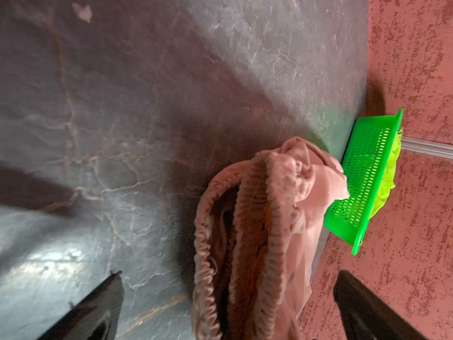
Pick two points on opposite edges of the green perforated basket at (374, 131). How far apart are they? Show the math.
Physical size ~ 31.3 cm
Opposite edges: (340, 238), (380, 116)
Size in pixels = sqrt((380 - 340)**2 + (238 - 116)**2) = 128 px
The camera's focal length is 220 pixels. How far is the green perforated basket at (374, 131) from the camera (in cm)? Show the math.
Distance from the camera = focal length * physical size / size in pixels = 220 * 31.3 / 128 = 53.8 cm
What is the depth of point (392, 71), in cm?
56.4
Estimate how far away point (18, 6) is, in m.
0.072
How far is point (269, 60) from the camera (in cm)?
19.9
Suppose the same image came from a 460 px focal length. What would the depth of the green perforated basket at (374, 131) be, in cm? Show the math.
Distance from the camera = focal length * physical size / size in pixels = 460 * 31.3 / 128 = 112.5 cm
